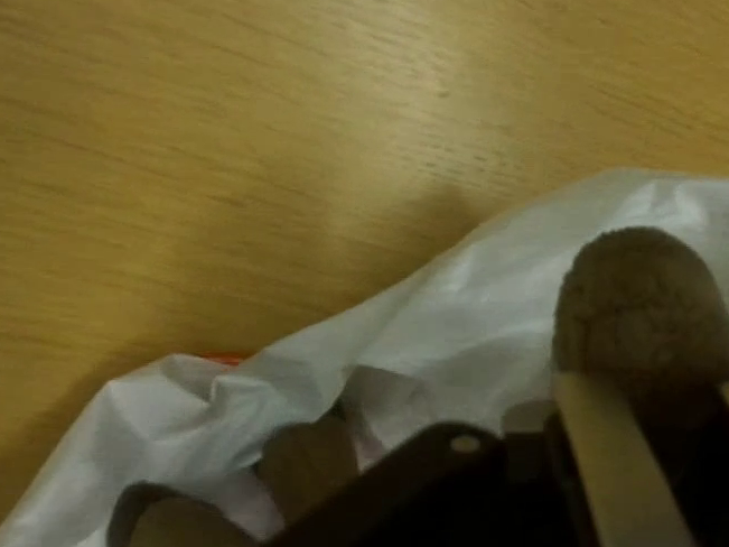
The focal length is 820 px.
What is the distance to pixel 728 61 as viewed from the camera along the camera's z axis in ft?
1.006

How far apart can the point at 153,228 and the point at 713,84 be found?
0.213 meters

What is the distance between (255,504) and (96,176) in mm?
112

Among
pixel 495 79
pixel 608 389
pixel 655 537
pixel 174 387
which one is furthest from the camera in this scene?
pixel 495 79

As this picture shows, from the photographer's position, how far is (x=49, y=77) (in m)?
0.260

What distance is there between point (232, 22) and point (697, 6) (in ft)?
0.567

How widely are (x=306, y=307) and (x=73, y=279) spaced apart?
72mm

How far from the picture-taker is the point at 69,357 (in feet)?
0.885

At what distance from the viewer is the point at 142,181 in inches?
10.57

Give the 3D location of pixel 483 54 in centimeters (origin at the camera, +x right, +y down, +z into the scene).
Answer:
(4.2, -7.7, 28.6)

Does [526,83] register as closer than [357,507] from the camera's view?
No

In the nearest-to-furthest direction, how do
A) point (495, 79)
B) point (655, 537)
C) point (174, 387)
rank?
point (655, 537)
point (174, 387)
point (495, 79)

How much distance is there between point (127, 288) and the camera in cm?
27.1

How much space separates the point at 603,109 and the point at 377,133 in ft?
0.283

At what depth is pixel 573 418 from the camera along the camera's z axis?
0.118 m

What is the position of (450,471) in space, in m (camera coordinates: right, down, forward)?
(0.012, 0.026, 0.109)

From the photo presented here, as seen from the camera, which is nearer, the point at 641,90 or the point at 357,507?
the point at 357,507

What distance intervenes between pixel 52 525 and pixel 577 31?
0.762ft

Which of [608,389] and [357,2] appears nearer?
[608,389]

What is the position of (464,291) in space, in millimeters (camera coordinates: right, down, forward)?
(27, 5, 223)

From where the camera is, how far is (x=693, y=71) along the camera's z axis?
0.997 ft

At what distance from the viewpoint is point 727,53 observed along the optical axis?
0.306 meters

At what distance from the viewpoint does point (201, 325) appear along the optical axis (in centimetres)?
27.7
